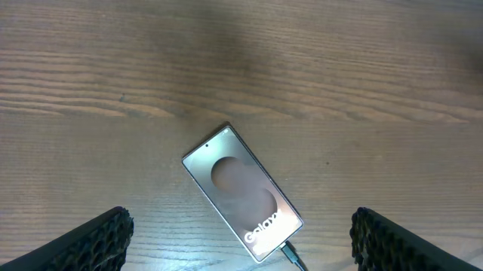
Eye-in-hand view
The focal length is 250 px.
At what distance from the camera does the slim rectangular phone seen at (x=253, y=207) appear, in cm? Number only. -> 31.0
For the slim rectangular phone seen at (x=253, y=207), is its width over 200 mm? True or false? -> False.
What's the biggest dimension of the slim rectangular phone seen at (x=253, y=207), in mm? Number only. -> 163
